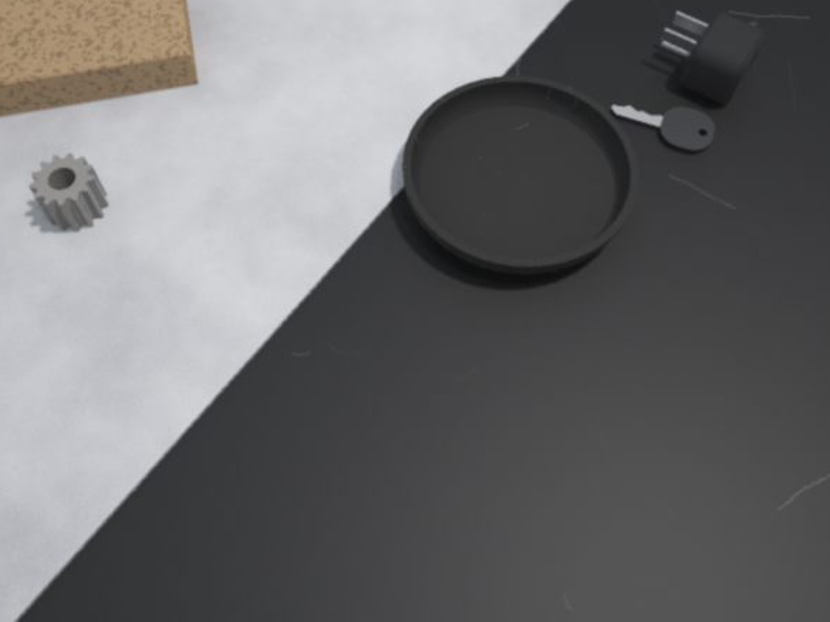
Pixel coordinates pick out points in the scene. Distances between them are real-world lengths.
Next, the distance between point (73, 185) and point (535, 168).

19.5 cm.

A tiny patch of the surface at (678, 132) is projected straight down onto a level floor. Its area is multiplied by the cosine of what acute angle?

0°.

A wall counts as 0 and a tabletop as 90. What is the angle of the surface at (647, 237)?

90°.

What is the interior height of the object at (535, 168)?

1.2 cm.

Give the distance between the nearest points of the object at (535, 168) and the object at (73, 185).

12.7 cm.

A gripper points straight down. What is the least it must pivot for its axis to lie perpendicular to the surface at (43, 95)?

90°.

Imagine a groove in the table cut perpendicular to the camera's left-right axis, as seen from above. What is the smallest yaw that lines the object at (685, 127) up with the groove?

70°.

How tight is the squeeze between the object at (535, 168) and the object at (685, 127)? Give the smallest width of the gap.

1.6 cm.

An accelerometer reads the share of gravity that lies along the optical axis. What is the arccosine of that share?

27°.

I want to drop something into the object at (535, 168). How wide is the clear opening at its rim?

9.3 cm.

